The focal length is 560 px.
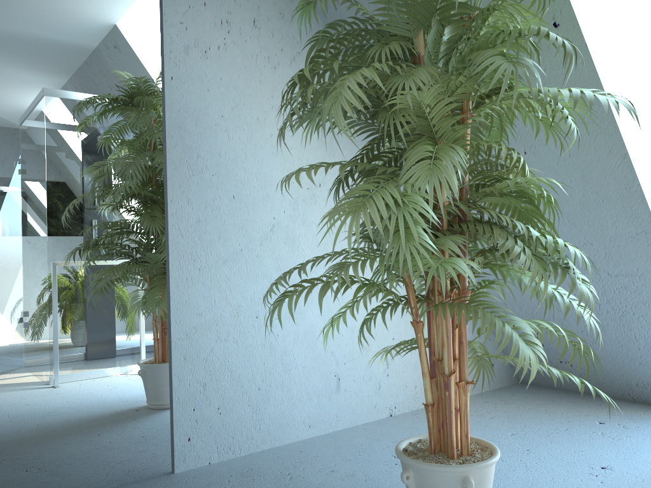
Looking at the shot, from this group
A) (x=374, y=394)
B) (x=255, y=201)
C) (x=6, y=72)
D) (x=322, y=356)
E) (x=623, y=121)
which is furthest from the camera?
(x=374, y=394)

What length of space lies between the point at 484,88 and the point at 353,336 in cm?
153

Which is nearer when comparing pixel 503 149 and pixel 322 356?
pixel 503 149

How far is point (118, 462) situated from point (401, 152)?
1514 mm

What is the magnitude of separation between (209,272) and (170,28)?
984 millimetres

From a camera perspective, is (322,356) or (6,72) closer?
(6,72)

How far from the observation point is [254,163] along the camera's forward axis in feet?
8.01

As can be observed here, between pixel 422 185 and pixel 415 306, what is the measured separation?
1.38 ft

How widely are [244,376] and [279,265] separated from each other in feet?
1.64

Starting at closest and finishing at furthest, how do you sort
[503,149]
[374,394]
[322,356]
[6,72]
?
1. [503,149]
2. [6,72]
3. [322,356]
4. [374,394]

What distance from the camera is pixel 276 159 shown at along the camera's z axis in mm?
2509

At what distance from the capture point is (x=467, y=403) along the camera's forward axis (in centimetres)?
153

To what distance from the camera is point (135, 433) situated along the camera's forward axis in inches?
82.6

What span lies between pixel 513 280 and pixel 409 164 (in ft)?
1.47

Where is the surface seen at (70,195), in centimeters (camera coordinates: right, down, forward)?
(-90, -17, 200)

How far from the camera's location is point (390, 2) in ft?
5.01

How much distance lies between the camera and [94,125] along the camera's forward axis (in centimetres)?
206

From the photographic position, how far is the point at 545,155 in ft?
7.79

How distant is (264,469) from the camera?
2.18 m

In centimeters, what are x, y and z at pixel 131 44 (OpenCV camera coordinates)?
(-74, -76, 216)

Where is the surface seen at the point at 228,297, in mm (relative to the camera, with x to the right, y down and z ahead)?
(-402, 223, 2336)

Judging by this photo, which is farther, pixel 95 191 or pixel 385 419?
pixel 385 419

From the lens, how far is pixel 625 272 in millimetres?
2489
